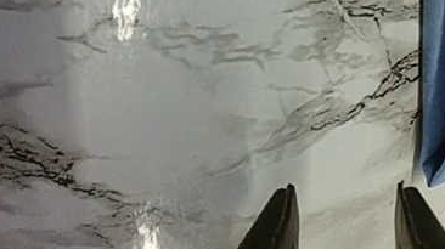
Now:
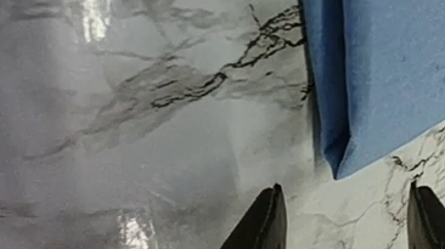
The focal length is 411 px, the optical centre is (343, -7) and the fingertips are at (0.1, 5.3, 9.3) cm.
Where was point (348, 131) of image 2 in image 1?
out of view
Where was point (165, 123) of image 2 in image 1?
[318, 142]
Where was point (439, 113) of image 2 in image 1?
out of view
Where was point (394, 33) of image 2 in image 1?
out of view
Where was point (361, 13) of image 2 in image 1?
out of view
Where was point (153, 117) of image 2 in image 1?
[310, 137]
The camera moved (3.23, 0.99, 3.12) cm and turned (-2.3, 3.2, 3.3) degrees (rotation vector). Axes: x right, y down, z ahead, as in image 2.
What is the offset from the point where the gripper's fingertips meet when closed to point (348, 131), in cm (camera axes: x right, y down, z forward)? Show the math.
In image 1: out of view, so can't triangulate
Depth by eye ≈ 12.8 cm
Right of the camera ≈ 0.2 cm
Down from the camera ≈ 4.5 cm
From the fingertips = (right, down, depth) - fingertips = (0.2, 4.5, 12.8) - (0.1, 5.3, 9.3) = (0.1, -0.8, 3.5) cm
Between the fingers? no
